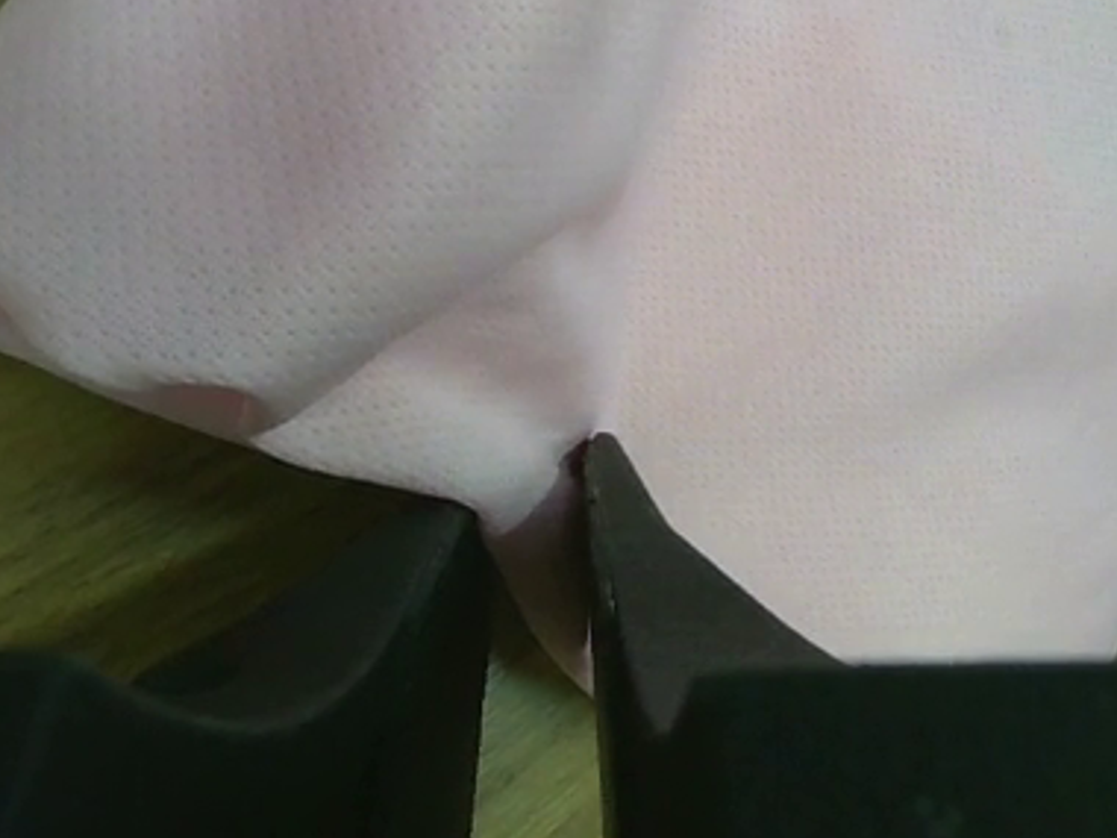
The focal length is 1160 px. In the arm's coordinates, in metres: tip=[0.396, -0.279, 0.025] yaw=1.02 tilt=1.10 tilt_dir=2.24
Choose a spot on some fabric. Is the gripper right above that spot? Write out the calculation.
Fabric: pixel (768, 36)
Where the gripper would land: (534, 459)
Error right in the image ≈ 0.025 m
Error up in the image ≈ 0.057 m
Image right, in the arm's axes = (cos(yaw), sin(yaw)) = (cos(1.02), sin(1.02)) = (0.523, 0.852)
Image up, in the arm's axes = (-sin(yaw), cos(yaw)) = (-0.852, 0.523)
Move = error right · image right + error up · image up = 0.025 · (0.523, 0.852) + 0.057 · (-0.852, 0.523) = (-0.035, 0.051) m
Goal = tip + move = (0.396, -0.279) + (-0.035, 0.051) = (0.361, -0.228) m
Length of the move = √((-0.035)² + 0.051²) = 0.062 m
Lined up (within 0.02 m)? 0.062 ≥ 0.02, so no
